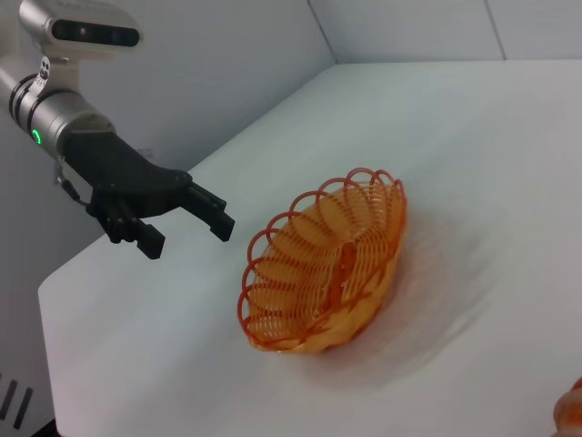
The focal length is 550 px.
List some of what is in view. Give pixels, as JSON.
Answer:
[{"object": "basket", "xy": [327, 265]}]

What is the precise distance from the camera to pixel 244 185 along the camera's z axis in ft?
2.331

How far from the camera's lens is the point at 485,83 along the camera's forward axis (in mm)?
588

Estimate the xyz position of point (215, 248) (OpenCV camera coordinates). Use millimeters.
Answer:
(-90, 32, 605)

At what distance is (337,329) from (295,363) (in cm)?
6.0

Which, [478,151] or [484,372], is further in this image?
[478,151]

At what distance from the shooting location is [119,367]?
0.506 m

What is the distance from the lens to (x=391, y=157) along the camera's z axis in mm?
563

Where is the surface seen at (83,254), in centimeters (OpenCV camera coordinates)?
(-31.6, 5.1, 81.8)

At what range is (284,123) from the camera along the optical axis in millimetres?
828

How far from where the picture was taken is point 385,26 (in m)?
0.753

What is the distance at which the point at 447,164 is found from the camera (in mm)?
495

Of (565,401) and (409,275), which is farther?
(409,275)

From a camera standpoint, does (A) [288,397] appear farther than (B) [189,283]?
No

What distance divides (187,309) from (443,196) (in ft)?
0.851

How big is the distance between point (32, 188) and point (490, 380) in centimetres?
76.9

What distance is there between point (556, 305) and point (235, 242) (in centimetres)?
35.1

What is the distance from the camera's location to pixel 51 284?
782mm
